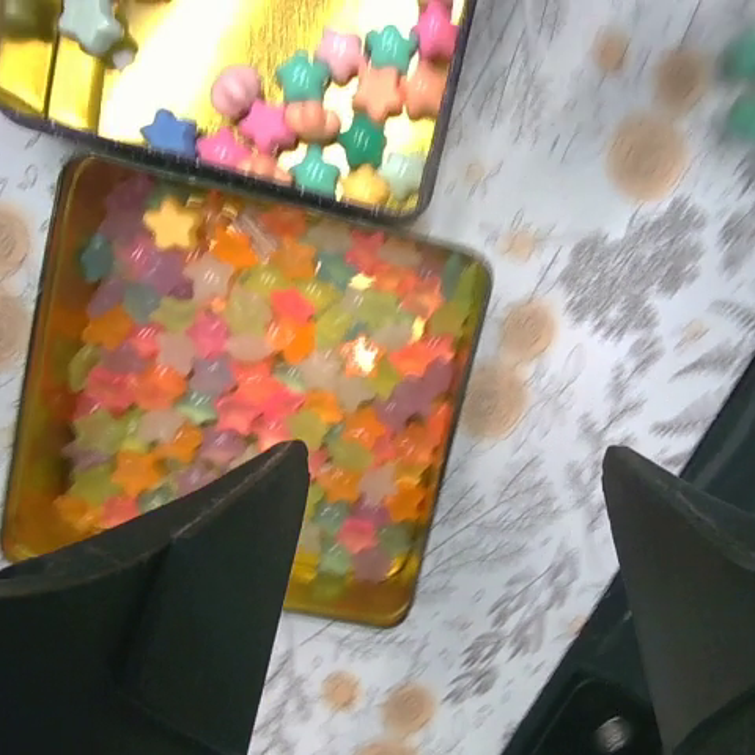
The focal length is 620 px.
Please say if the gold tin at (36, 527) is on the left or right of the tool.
Left

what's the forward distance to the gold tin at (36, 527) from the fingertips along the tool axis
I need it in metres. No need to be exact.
0.04 metres

